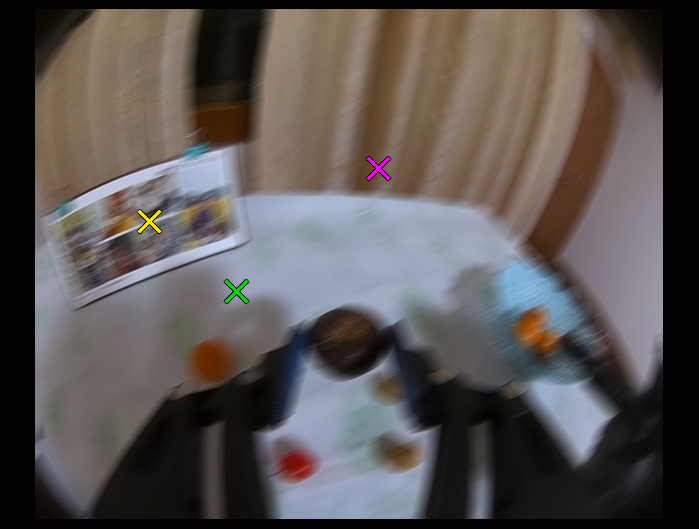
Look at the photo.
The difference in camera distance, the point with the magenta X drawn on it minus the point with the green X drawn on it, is 340 millimetres.
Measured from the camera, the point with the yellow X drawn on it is 225 millimetres away.
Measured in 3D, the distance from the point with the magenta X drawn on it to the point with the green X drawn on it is 499 millimetres.
